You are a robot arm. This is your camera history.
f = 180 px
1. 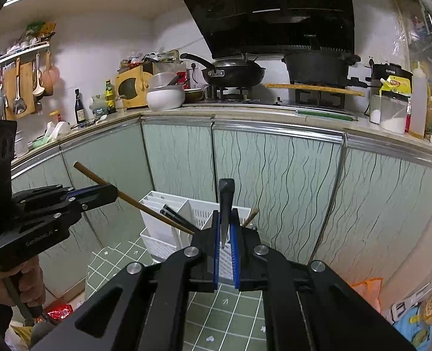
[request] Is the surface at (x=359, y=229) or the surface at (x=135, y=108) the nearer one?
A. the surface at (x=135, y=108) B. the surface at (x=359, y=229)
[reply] B
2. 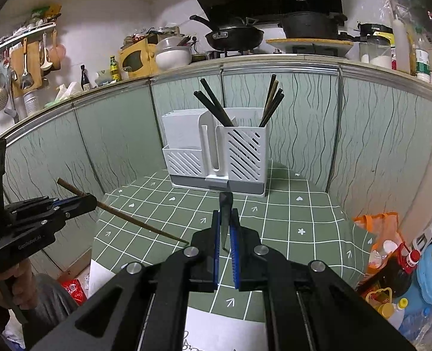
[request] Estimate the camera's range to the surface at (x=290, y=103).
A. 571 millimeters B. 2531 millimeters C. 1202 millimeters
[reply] A
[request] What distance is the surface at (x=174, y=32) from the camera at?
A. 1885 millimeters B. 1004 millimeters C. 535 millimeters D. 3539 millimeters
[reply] B
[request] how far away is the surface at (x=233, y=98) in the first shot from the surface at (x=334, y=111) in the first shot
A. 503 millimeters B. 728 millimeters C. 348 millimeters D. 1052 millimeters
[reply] A
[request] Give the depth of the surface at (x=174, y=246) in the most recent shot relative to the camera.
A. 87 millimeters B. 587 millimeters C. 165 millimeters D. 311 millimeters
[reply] D
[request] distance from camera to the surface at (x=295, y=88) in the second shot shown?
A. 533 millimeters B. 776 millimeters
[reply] A
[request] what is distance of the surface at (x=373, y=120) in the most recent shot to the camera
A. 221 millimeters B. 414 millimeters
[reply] B
